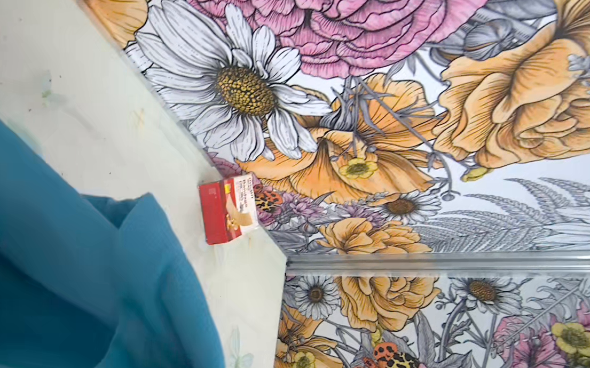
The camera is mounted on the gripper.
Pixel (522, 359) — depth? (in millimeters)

777 mm

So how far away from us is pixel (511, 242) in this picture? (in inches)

33.4 in

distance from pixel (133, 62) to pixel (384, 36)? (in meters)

0.361 m

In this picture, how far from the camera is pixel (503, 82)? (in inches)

21.4 in

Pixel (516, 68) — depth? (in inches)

20.7 in

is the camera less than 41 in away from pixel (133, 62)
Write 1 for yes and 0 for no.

1

